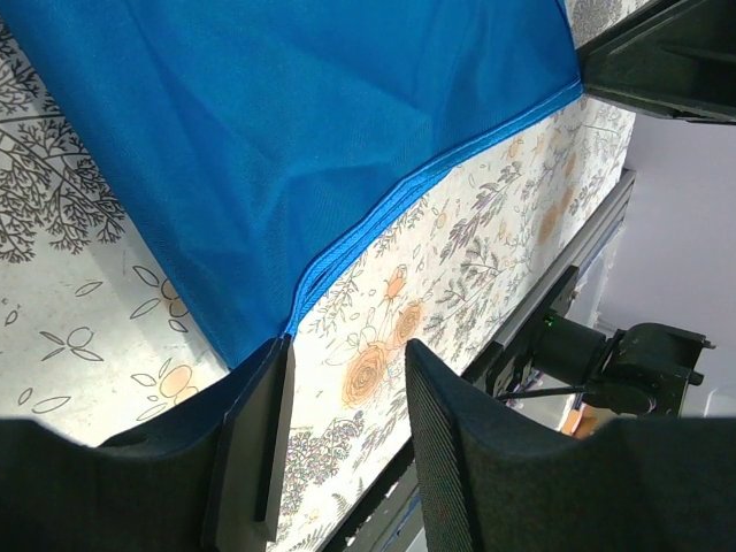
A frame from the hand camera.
Question: Farther one, the surface at (268, 412) or the surface at (380, 219)?
(a) the surface at (380, 219) (b) the surface at (268, 412)
Answer: a

Question: Taking depth into account, what's the distance between the surface at (523, 29) and the surface at (481, 438)?
(a) 3.0 in (b) 9.6 in (c) 5.4 in (d) 17.0 in
Answer: b

Question: What's nearer the camera in this picture, the surface at (395, 258) or the surface at (481, 438)?
(a) the surface at (481, 438) (b) the surface at (395, 258)
Answer: a

Question: How far off is the surface at (344, 312) from whoever took this picture?
(a) 9.5 in (b) 2.9 in (c) 17.2 in (d) 5.3 in
Answer: a

Question: Tell me the distance between the camera and the surface at (369, 329).
(a) 4.9 in (b) 10.5 in
Answer: b

Question: Estimate the distance that separates the surface at (395, 258) and the surface at (268, 412).
(a) 6.5 in (b) 12.4 in
Answer: a

Question: what depth is the surface at (523, 29) at
(a) 10.0 in (b) 14.2 in
Answer: a

Question: Kindly provide the distance between the surface at (344, 312) and the surface at (380, 219).
(a) 1.9 in (b) 1.0 in
Answer: a

